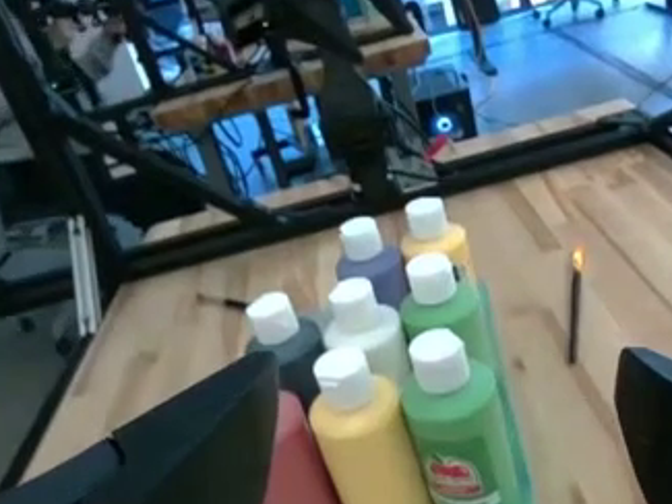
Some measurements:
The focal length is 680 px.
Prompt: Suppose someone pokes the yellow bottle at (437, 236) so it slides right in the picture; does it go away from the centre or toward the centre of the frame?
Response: away from the centre

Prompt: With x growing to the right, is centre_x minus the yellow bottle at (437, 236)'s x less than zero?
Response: yes

